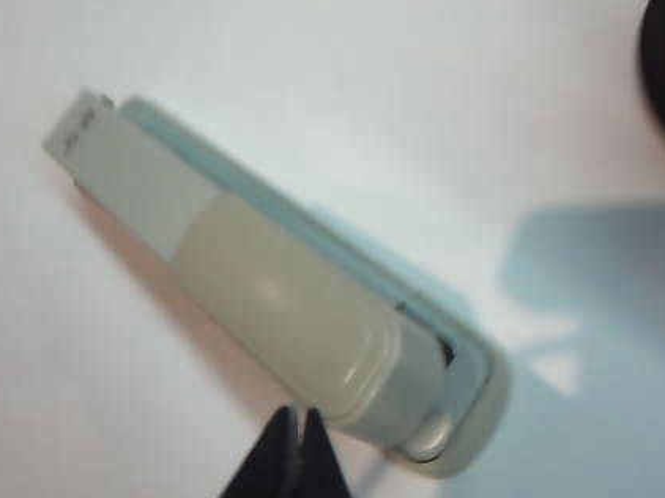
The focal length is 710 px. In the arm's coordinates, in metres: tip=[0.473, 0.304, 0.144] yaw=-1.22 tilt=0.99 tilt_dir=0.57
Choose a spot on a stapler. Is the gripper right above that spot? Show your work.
Stapler: pixel (396, 375)
Going straight down, the gripper lands at: (459, 442)
Gap right in the image ≈ -0.003 m
Gap up in the image ≈ 0.012 m
Image right, in the arm's axes = (cos(yaw), sin(yaw)) = (cos(-1.22), sin(-1.22)) = (0.344, -0.939)
Image up, in the arm's axes = (-sin(yaw), cos(yaw)) = (0.939, 0.344)
Move = gap right · image right + gap up · image up = -0.003 · (0.344, -0.939) + 0.012 · (0.939, 0.344) = (0.010, 0.007) m
Target = tip + move = (0.473, 0.304) + (0.010, 0.007) = (0.483, 0.311) m
Length of the move = √(0.010² + 0.007²) = 0.012 m
Lined up (within 0.02 m)? 0.012 < 0.02, so yes
